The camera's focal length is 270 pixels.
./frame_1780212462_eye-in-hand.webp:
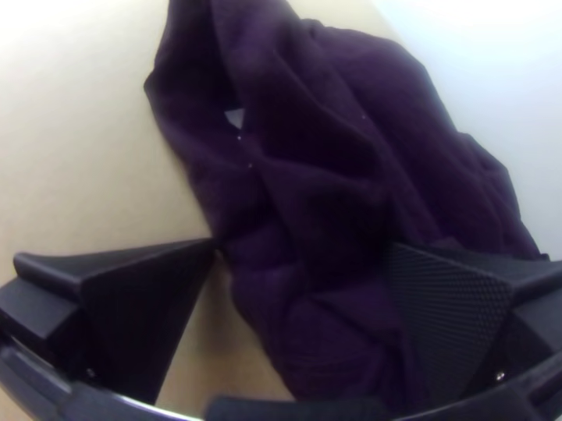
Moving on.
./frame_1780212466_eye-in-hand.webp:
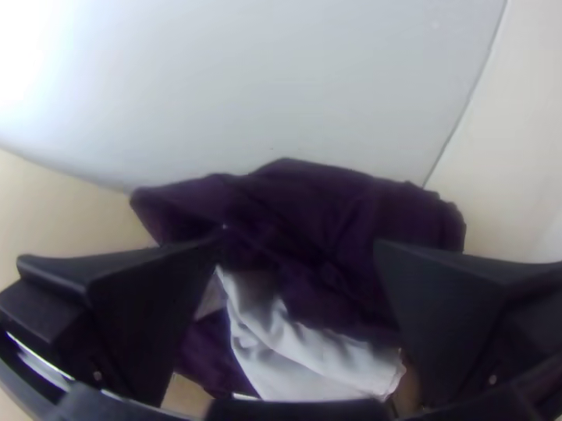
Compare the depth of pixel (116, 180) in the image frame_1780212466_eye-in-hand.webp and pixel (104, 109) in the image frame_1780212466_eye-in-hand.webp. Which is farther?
pixel (116, 180) in the image frame_1780212466_eye-in-hand.webp
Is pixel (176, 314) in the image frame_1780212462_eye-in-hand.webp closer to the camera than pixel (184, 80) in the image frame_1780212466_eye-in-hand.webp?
yep
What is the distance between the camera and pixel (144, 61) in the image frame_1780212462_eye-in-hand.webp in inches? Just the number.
4.5
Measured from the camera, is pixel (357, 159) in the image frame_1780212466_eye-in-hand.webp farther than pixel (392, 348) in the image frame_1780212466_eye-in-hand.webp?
yep
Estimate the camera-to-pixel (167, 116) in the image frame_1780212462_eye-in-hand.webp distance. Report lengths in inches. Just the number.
4.2
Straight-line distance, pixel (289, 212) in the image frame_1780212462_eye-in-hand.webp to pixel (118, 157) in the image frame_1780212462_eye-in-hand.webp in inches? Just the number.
3.1
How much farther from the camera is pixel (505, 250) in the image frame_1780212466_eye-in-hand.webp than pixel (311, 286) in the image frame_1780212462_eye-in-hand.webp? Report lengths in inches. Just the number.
11.6
